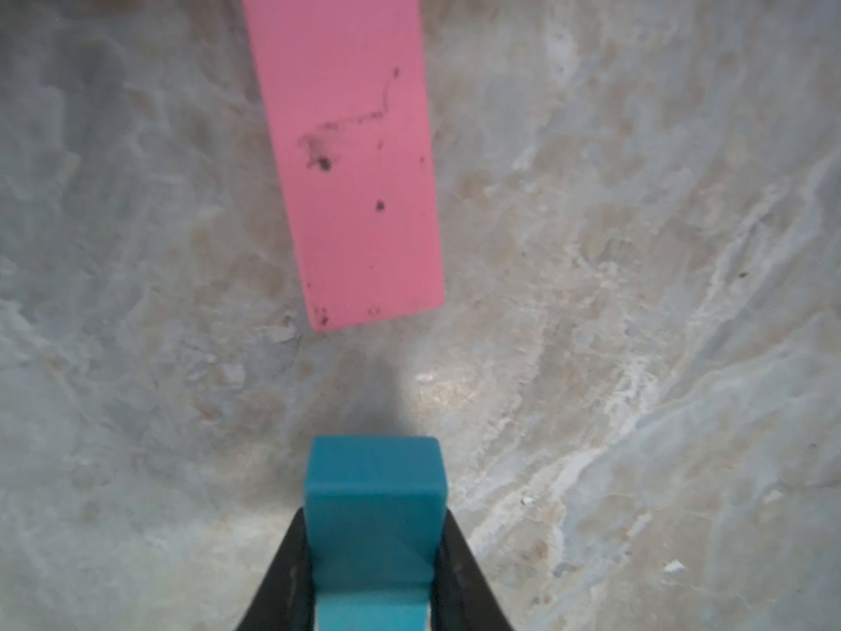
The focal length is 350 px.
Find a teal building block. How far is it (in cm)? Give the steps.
Location: (376, 485)
Endpoints: (307, 533), (441, 533)
Size in the image = 441 − 307 = 134 px
Real size ≈ 2.9 cm
Depth = focal length × real size / size in the image = 350 × 2.9 / 134 = 7.6 cm
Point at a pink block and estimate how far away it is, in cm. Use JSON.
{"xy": [337, 51], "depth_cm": 5.9}
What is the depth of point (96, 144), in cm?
7.0
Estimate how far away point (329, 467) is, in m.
0.075
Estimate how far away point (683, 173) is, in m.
0.089
